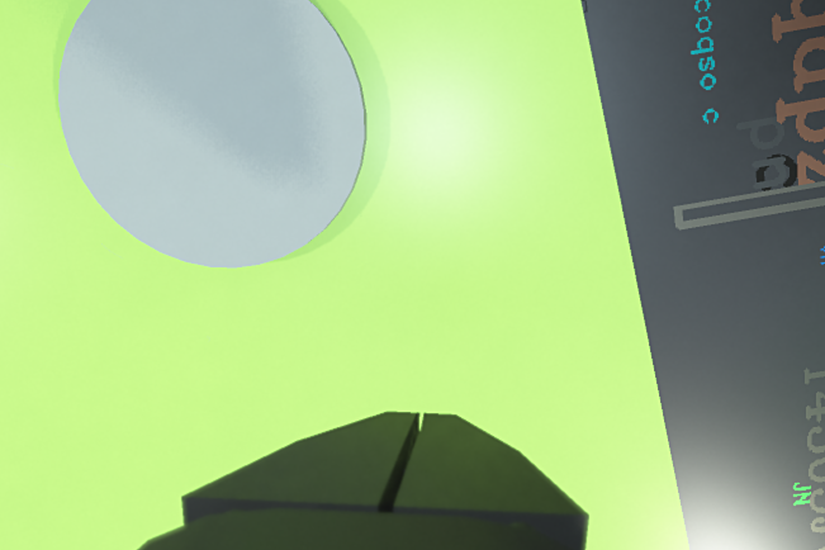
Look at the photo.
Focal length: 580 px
The TCP, moving up or down in the tool frame to center on the coaster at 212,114, needs to go 0.073 meters up.
Measured against the claw, the coaster lies left.
The gap from the gripper tips to the spot at 200,153 is around 0.105 meters.
